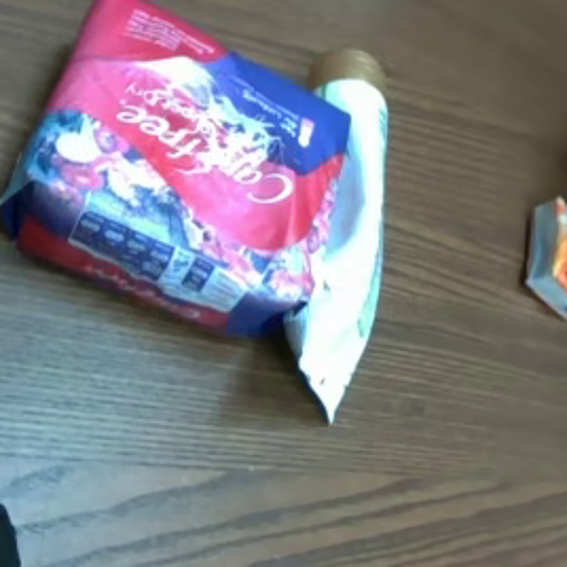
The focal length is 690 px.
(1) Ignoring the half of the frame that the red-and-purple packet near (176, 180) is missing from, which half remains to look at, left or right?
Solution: left
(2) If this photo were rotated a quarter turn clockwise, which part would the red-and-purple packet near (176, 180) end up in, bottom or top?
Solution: top
